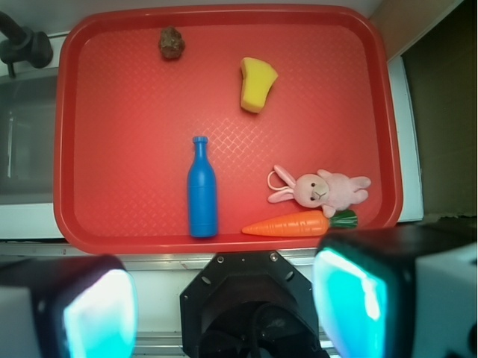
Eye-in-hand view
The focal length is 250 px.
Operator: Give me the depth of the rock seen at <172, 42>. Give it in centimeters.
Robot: Approximately 29.5 cm.
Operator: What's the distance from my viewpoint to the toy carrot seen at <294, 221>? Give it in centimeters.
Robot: Close to 28.1 cm.
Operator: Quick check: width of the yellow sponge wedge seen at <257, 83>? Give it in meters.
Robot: Approximately 0.036 m.
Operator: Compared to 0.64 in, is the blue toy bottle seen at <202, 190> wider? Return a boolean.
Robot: true
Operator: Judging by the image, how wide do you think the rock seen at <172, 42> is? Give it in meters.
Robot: I'd put it at 0.031 m.
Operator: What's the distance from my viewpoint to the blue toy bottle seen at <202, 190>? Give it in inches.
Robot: Looks like 10.9 in.
